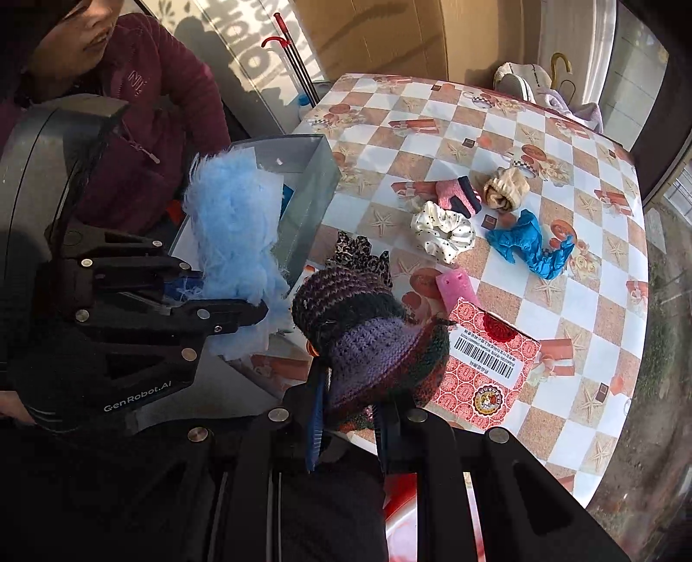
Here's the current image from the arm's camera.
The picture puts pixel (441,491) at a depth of 46 mm.
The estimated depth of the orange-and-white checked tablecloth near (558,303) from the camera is 283 mm.
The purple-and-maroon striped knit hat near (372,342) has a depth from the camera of 100 mm.
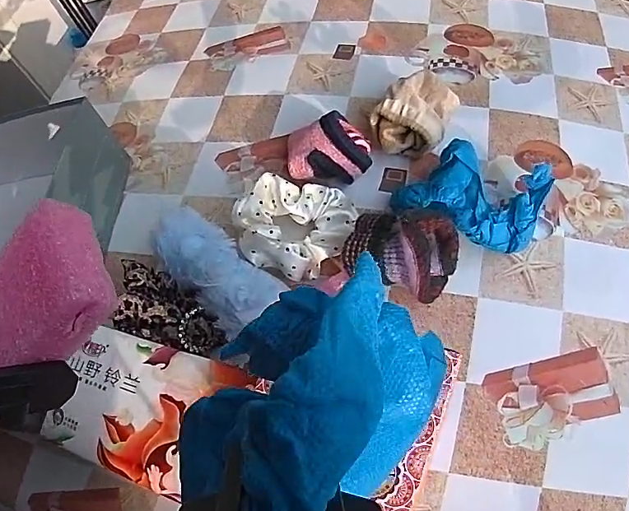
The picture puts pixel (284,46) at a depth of 519 mm.
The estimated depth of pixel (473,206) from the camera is 346 mm.
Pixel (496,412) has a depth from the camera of 313 mm.
